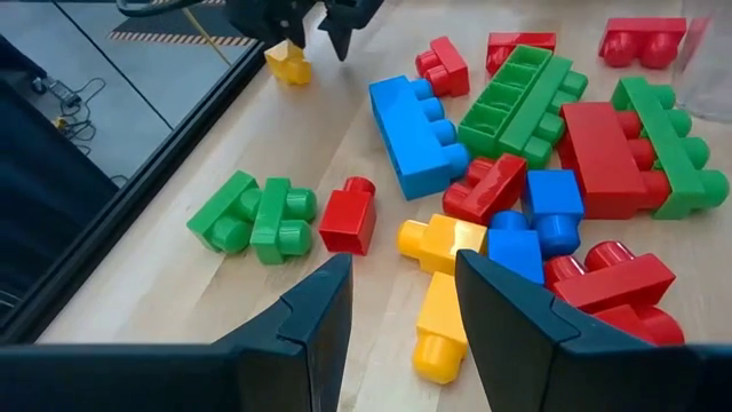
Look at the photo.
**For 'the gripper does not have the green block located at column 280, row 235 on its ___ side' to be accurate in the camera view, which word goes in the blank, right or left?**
right

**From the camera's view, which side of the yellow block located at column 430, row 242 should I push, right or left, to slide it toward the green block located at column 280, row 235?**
right

